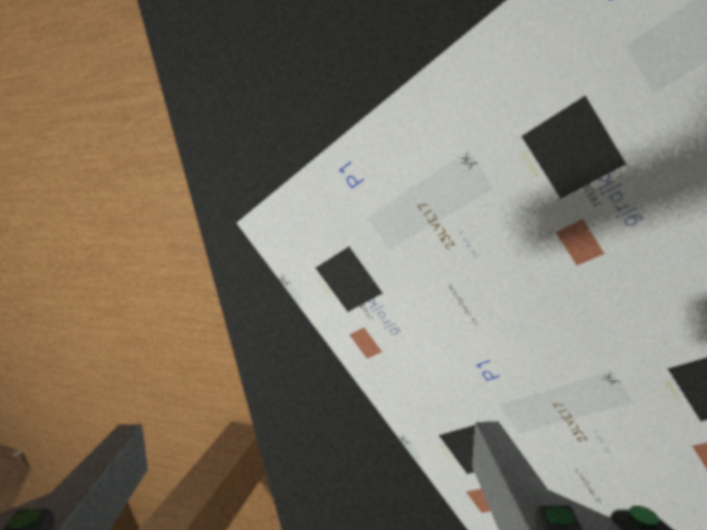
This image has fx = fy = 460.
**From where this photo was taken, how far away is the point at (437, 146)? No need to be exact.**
5 in

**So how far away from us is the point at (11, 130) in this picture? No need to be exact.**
55 in

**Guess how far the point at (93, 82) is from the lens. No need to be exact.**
48 in

